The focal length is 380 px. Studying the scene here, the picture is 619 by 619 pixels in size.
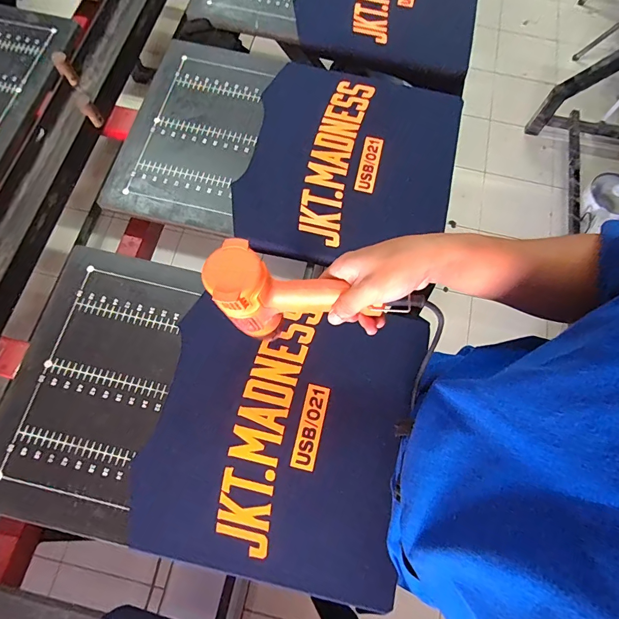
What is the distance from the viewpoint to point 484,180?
5.886ft

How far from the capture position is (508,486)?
287 mm

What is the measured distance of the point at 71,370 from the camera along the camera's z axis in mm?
576

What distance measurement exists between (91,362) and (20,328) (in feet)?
4.236

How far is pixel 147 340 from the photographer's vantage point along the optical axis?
1.940 feet

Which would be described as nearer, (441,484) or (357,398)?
(441,484)

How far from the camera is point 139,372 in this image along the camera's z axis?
0.578m

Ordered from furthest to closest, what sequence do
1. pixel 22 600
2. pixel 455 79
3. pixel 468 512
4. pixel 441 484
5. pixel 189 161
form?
pixel 455 79, pixel 189 161, pixel 22 600, pixel 441 484, pixel 468 512

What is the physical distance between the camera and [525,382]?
0.295m

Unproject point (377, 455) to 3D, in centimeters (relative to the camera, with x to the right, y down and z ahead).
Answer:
(9.9, 21.2, 55.2)

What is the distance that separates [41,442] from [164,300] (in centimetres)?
26.2

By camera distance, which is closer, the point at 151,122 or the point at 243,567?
the point at 243,567

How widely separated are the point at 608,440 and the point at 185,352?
0.520 metres

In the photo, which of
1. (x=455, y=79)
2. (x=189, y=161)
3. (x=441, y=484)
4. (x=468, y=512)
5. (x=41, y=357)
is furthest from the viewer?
(x=455, y=79)

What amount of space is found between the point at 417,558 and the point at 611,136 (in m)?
2.298

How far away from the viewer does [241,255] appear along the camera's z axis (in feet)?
1.242

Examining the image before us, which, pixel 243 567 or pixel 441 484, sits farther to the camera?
pixel 243 567

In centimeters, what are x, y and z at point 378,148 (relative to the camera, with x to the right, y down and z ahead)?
(13.1, -30.6, 72.4)

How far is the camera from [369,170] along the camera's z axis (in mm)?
708

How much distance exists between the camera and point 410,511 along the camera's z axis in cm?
39.0

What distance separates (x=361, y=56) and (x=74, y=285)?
739mm

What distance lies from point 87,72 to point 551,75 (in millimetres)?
2337

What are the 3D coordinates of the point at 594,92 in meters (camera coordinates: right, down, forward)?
(1.614, -1.225, 2.154)
